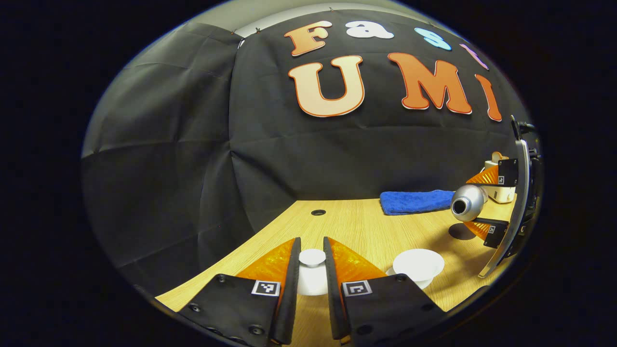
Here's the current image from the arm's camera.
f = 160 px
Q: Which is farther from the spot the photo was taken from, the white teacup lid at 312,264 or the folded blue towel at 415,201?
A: The folded blue towel.
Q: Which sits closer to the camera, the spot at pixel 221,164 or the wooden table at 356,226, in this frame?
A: The wooden table at 356,226.
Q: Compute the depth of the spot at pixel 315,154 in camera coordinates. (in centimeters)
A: 61.1 centimeters.
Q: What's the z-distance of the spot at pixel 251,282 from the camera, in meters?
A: 0.062 meters.
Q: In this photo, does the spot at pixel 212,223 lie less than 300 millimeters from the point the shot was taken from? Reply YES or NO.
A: NO.
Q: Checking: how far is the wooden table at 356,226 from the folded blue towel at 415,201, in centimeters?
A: 26.2 centimeters.
